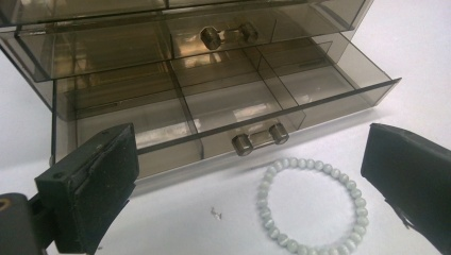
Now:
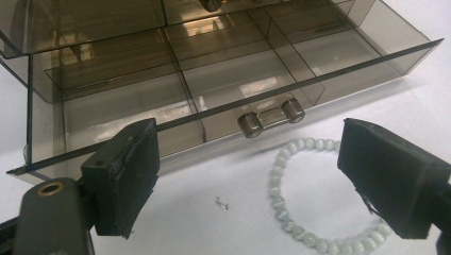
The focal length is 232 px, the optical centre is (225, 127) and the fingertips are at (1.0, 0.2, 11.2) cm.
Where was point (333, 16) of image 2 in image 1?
[315, 54]
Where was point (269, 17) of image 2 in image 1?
[260, 53]
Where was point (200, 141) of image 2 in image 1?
[198, 158]
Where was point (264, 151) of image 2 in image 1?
[254, 168]
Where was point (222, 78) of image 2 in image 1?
[218, 103]
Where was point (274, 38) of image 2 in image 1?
[264, 71]
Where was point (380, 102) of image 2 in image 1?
[354, 128]
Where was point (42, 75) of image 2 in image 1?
[61, 97]
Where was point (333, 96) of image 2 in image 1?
[314, 122]
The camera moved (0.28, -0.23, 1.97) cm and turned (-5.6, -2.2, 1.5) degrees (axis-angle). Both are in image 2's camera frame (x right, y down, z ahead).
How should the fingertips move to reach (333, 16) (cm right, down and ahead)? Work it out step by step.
Same point in image 1: (315, 54)
Lens distortion: small
Corrected for the turn = (315, 54) rotated by (5.6, 2.2, -1.5) degrees = (327, 24)
Parallax in y = 24 − 16 = 8 px, too small to triangulate
Estimated depth ≈ 18.4 cm
Right of the camera ≈ 8.7 cm
Down from the camera ≈ -8.9 cm
From the fingertips = (right, down, depth) − fingertips = (8.7, -8.9, 18.4) − (1.0, 0.2, 11.2) = (7.7, -9.1, 7.2) cm
If I closed now, would that point be between the fingertips? no
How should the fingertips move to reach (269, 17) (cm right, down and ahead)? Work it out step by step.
Same point in image 1: (260, 53)
Lens distortion: small
Corrected for the turn = (260, 53) rotated by (5.6, 2.2, -1.5) degrees = (268, 25)
Parallax in y = 25 − 17 = 8 px, too small to triangulate
Estimated depth ≈ 17.4 cm
Right of the camera = (x − centre x) × depth / focal length = (269 − 225) × 17.4 / 232 = 3.3 cm
Down from the camera = (y − centre y) × depth / focal length = (17 − 127) × 17.4 / 232 = -8.2 cm
From the fingertips = (right, down, depth) − fingertips = (3.3, -8.2, 17.4) − (1.0, 0.2, 11.2) = (2.3, -8.4, 6.2) cm
If I closed now, would that point be between the fingertips? no
